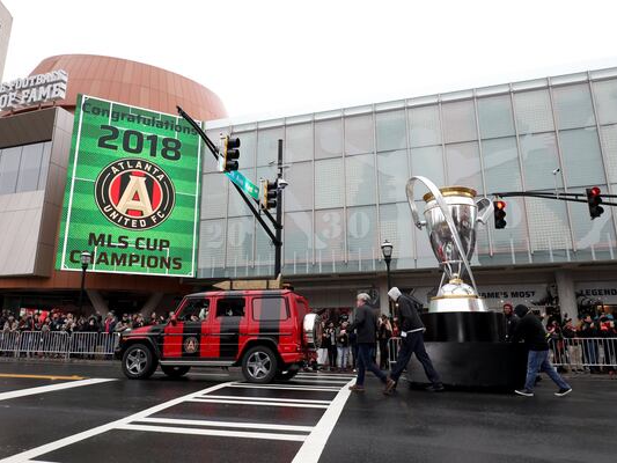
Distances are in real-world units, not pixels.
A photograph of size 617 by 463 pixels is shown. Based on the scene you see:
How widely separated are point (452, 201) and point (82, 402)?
8.48 meters

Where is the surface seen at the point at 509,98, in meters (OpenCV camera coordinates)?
(10.64, -7.00, 23.03)

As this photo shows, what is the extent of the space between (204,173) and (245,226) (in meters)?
5.22

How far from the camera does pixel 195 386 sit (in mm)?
9418

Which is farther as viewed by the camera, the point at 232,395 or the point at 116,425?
the point at 232,395

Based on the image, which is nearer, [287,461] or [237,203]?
[287,461]

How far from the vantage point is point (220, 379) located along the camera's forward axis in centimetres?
1104

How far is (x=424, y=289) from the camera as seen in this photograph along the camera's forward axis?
2463cm

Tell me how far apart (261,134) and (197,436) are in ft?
78.1

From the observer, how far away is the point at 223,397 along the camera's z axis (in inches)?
308

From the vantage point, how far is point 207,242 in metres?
26.7

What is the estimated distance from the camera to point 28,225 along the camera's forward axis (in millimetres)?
26209

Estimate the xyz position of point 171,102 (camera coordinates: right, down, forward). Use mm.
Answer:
(-10644, -10049, 33891)

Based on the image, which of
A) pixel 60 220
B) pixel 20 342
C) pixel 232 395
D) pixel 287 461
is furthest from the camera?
pixel 60 220

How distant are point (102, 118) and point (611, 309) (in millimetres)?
30354

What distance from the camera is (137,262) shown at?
25.5 m

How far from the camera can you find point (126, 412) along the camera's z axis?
6433mm

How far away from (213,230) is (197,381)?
1705 centimetres

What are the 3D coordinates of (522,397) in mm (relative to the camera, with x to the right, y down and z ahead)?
(3897, 3024, 7932)

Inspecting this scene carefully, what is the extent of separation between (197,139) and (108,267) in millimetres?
10026

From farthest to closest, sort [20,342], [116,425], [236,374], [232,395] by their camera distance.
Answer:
1. [20,342]
2. [236,374]
3. [232,395]
4. [116,425]

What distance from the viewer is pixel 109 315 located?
1786 centimetres

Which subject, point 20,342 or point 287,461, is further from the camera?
point 20,342
